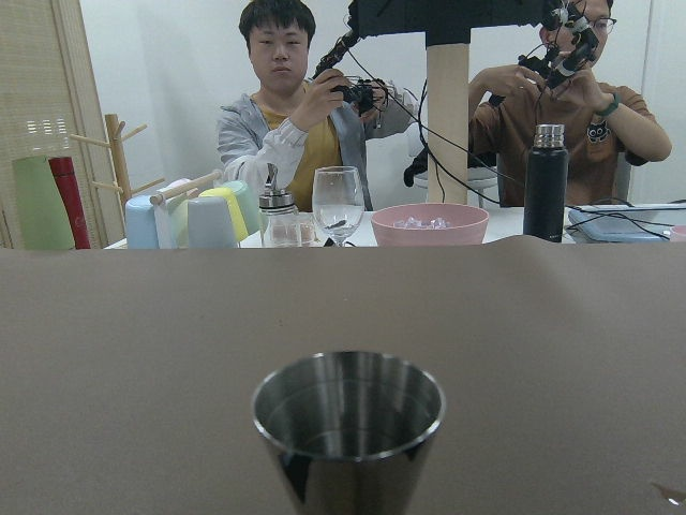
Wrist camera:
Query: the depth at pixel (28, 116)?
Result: About 61.2 in.
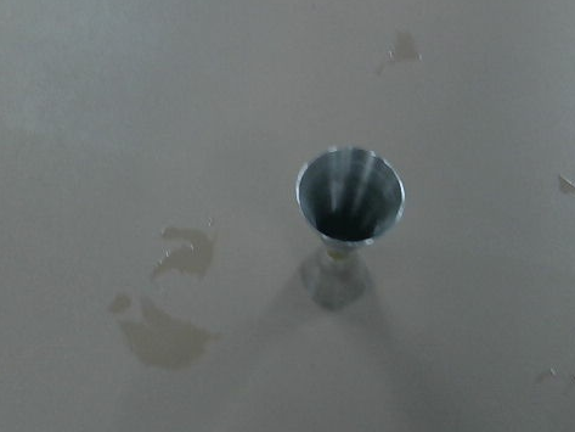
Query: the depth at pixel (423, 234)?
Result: About 14.3 in.
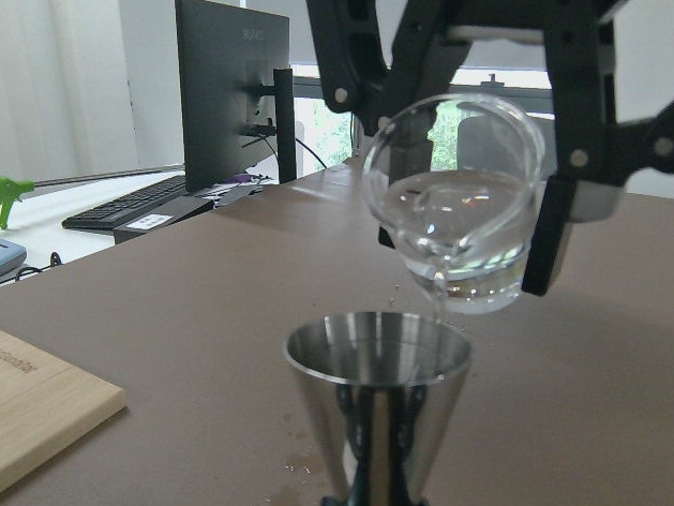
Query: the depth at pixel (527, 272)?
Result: About 6.3 in.
